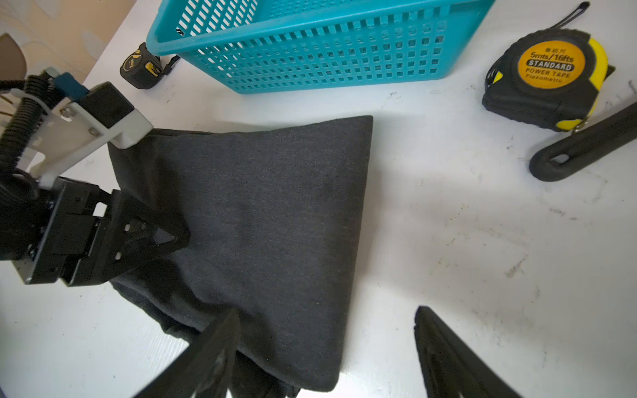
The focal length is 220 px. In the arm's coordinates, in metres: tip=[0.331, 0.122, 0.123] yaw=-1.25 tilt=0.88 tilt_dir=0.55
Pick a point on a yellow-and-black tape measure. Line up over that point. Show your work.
Yellow-and-black tape measure: at (548, 75)
Where the gripper would land: (354, 304)
Error right in the picture ≈ 0.167 m
Error up in the picture ≈ 0.155 m
Picture right, in the arm's axes = (cos(yaw), sin(yaw)) = (cos(-1.25), sin(-1.25)) = (0.315, -0.949)
Picture up, in the arm's axes = (-sin(yaw), cos(yaw)) = (0.949, 0.315)
Move = error right × picture right + error up × picture up = 0.167 × (0.315, -0.949) + 0.155 × (0.949, 0.315) = (0.200, -0.110) m
Goal = tip + move = (0.331, 0.122) + (0.200, -0.110) = (0.531, 0.012) m
Length of the move = √(0.200² + (-0.110)²) = 0.228 m
Lined up to begin with (within 0.02 m)? 0.228 ≥ 0.02, so no
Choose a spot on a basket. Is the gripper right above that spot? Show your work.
Basket: at (311, 62)
Where the gripper would land: (354, 304)
Error right in the picture ≈ -0.023 m
Error up in the picture ≈ 0.209 m
Picture right, in the arm's axes = (cos(yaw), sin(yaw)) = (cos(-1.25), sin(-1.25)) = (0.315, -0.949)
Picture up, in the arm's axes = (-sin(yaw), cos(yaw)) = (0.949, 0.315)
Move = error right × picture right + error up × picture up = -0.023 × (0.315, -0.949) + 0.209 × (0.949, 0.315) = (0.191, 0.088) m
Goal = tip + move = (0.331, 0.122) + (0.191, 0.088) = (0.522, 0.210) m
Length of the move = √(0.191² + 0.088²) = 0.210 m
Lined up (within 0.02 m)? 0.210 ≥ 0.02, so no
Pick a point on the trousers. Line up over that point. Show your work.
Trousers: at (269, 206)
Where the gripper would land: (354, 304)
Error right in the picture ≈ -0.066 m
Error up in the picture ≈ 0.076 m
Picture right, in the arm's axes = (cos(yaw), sin(yaw)) = (cos(-1.25), sin(-1.25)) = (0.315, -0.949)
Picture up, in the arm's axes = (-sin(yaw), cos(yaw)) = (0.949, 0.315)
Move = error right × picture right + error up × picture up = -0.066 × (0.315, -0.949) + 0.076 × (0.949, 0.315) = (0.051, 0.087) m
Goal = tip + move = (0.331, 0.122) + (0.051, 0.087) = (0.382, 0.209) m
Length of the move = √(0.051² + 0.087²) = 0.101 m
Lined up to begin with (within 0.02 m)? 0.101 ≥ 0.02, so no
